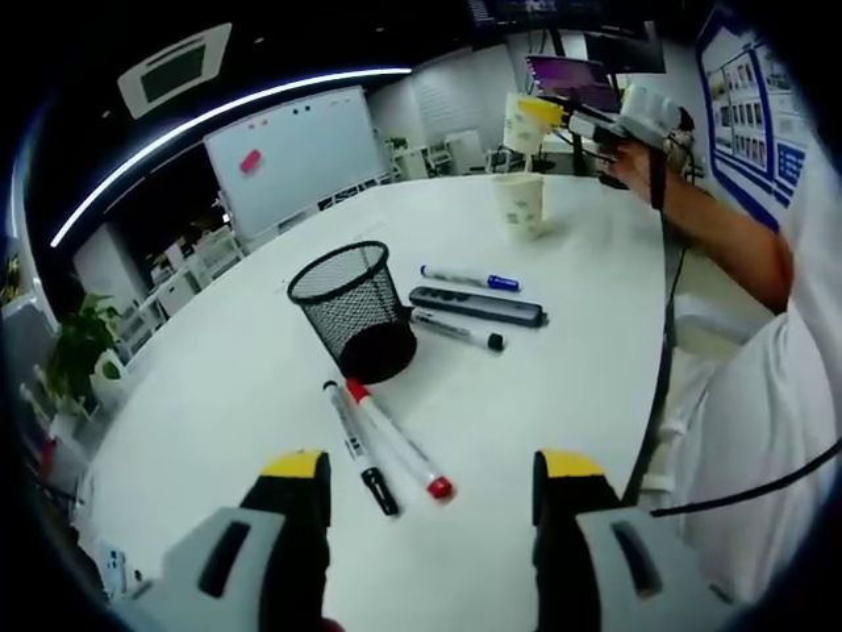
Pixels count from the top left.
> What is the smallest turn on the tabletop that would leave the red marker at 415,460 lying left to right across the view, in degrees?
53
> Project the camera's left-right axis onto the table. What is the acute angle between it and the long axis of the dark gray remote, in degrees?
33
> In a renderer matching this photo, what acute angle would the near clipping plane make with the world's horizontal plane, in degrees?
55
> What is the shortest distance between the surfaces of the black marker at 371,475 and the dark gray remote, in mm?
123
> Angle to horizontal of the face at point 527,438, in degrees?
0
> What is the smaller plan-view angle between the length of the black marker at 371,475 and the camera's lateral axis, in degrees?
60
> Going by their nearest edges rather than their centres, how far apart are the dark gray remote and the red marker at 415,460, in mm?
114
